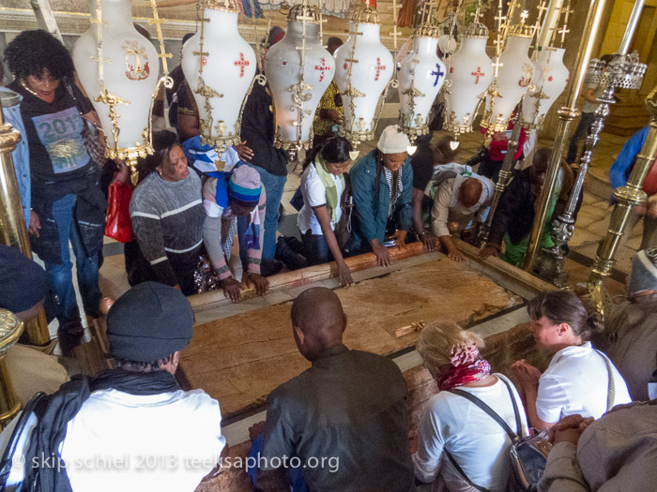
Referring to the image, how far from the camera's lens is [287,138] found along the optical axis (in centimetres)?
171

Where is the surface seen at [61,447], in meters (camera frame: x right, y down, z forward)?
(-0.69, 0.52, 1.12)

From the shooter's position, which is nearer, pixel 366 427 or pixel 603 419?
pixel 603 419

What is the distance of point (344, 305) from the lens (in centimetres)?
267

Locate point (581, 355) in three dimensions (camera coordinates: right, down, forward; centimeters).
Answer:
(107, 46, 184)

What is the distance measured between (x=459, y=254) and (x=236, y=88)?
2.37 m

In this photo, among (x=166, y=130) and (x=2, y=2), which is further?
(x=2, y=2)

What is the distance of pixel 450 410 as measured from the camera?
165cm

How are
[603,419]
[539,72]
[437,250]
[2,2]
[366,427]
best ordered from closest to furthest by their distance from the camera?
[603,419], [366,427], [539,72], [437,250], [2,2]

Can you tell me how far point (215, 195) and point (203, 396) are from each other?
1639 millimetres

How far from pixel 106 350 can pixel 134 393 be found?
3.57 ft

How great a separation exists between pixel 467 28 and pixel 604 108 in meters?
1.18

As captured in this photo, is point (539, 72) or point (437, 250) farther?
point (437, 250)

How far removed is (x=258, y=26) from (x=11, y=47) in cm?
577

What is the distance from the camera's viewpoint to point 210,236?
2.84 m

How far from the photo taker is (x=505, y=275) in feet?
10.1

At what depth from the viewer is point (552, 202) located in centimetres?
318

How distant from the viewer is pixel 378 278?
9.80ft

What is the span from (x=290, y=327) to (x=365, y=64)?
1436 millimetres

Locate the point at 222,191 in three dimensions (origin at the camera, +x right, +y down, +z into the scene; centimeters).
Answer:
(-68, -35, 279)

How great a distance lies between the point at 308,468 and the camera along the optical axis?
4.91 ft

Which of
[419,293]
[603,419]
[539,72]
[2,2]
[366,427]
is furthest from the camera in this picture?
[2,2]

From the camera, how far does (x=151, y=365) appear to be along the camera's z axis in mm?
1320
